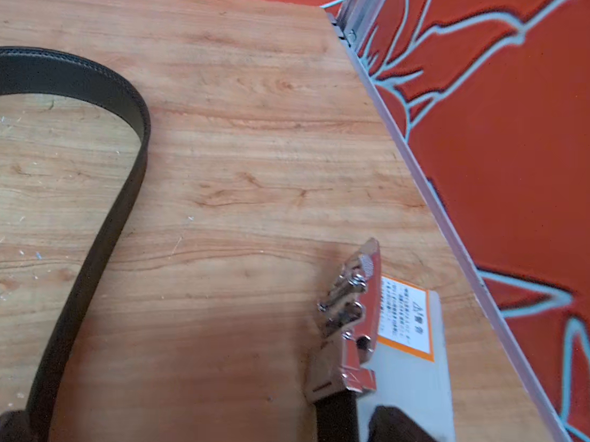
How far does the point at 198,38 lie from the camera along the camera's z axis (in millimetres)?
352

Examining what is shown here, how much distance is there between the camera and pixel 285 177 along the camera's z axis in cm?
27.9

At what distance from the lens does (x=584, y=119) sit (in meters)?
0.283

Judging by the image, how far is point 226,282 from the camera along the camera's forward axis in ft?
0.692

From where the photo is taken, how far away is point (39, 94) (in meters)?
0.239

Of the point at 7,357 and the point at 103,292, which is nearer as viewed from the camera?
the point at 7,357

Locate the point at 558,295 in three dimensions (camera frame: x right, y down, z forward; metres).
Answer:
(0.167, 0.047, 0.293)

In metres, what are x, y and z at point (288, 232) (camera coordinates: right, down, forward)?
(-0.007, 0.007, 0.250)

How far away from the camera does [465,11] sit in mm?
358

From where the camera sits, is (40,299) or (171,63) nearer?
(40,299)

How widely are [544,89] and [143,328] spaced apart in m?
0.307

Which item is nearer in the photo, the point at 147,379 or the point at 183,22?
the point at 147,379

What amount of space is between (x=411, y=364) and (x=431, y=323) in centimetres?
3.2

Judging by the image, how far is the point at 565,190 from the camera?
0.292 metres

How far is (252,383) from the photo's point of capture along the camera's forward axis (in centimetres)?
18.5

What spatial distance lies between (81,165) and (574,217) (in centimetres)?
32.5

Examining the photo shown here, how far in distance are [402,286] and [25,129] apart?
270mm

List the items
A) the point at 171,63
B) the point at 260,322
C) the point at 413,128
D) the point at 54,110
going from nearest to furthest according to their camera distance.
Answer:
the point at 260,322
the point at 54,110
the point at 171,63
the point at 413,128

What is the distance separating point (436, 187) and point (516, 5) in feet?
0.454

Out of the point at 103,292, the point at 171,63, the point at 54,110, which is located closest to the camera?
the point at 103,292

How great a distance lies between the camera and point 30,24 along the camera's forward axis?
0.279 meters

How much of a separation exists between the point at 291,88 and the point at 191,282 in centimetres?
22.1

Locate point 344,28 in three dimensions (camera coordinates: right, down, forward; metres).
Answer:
(0.057, -0.234, 0.503)
